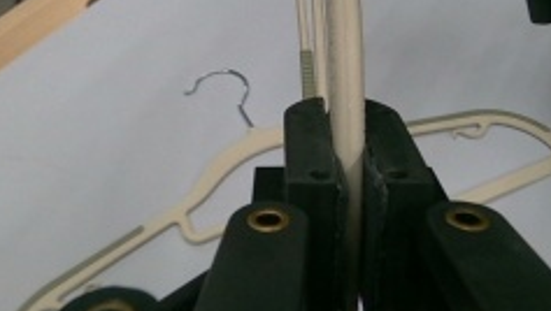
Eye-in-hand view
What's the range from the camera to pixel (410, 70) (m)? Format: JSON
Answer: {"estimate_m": 0.434}
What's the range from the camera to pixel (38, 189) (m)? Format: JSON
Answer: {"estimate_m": 0.376}
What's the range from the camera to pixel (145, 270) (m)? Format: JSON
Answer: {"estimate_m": 0.336}
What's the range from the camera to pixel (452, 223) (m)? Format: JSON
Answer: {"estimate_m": 0.071}
